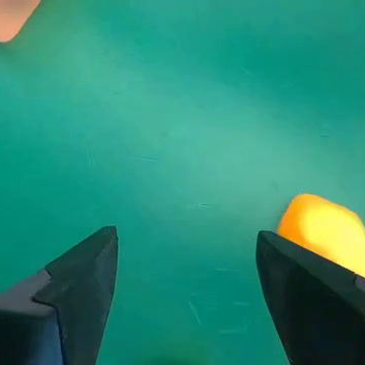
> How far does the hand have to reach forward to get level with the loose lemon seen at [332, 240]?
68 millimetres
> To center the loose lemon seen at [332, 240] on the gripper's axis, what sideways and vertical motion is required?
Right 88 millimetres and down 40 millimetres
